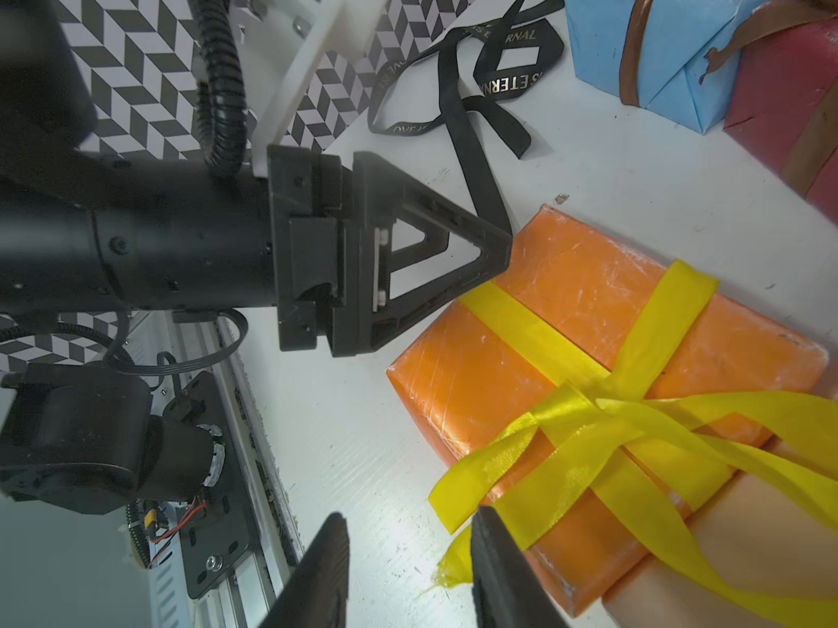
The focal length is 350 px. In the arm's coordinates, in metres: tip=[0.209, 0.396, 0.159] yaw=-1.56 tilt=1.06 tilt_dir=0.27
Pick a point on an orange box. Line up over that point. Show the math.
Orange box: at (595, 305)
Where the gripper would land: (494, 541)
Gap right in the picture: about 0.073 m
Gap up in the picture: about 0.087 m
Picture right, in the arm's axes = (cos(yaw), sin(yaw)) = (cos(-1.56), sin(-1.56)) = (0.011, -1.000)
Picture up, in the arm's axes = (-sin(yaw), cos(yaw)) = (1.000, 0.011)
Move = gap right * picture right + gap up * picture up = 0.073 * (0.011, -1.000) + 0.087 * (1.000, 0.011) = (0.088, -0.072) m
Target = tip + move = (0.209, 0.396) + (0.088, -0.072) = (0.297, 0.324) m
Distance to move = sqrt(0.088^2 + (-0.072)^2) = 0.114 m
Lined up before moving (within 0.02 m)? 0.114 >= 0.02, so no
